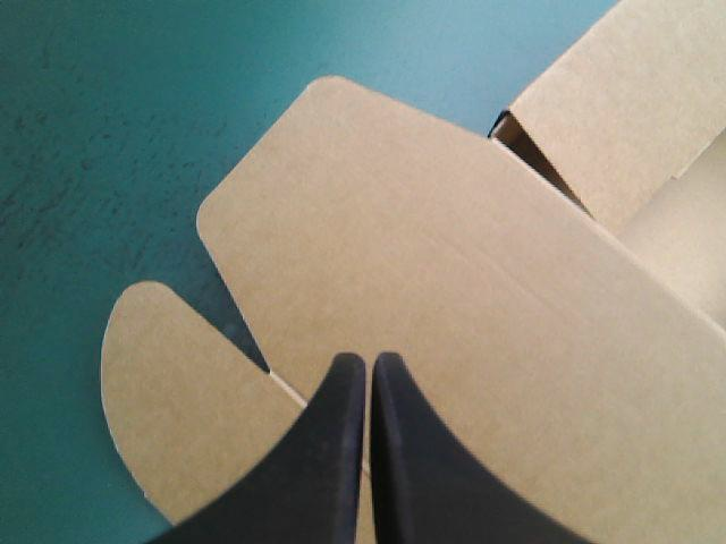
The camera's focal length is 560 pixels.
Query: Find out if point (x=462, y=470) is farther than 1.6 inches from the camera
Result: Yes.
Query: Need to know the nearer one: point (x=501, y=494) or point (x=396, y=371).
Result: point (x=501, y=494)
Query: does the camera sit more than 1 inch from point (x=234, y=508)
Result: Yes.
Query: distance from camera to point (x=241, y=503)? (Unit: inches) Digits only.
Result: 3
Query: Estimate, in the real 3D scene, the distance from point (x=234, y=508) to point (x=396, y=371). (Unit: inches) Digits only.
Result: 2
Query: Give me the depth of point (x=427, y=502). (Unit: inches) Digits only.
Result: 3
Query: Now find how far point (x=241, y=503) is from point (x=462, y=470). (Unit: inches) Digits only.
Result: 1
